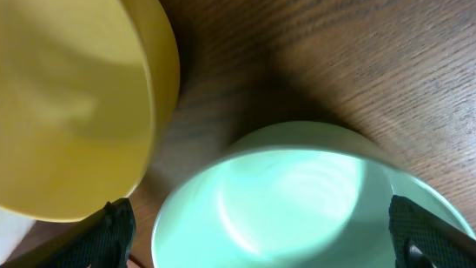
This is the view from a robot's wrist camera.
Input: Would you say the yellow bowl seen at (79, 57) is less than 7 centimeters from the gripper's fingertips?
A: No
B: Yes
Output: A: No
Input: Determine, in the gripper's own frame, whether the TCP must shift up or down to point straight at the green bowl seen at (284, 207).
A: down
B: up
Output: A: down
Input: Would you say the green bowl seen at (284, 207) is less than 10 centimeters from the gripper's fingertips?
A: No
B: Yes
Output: B: Yes
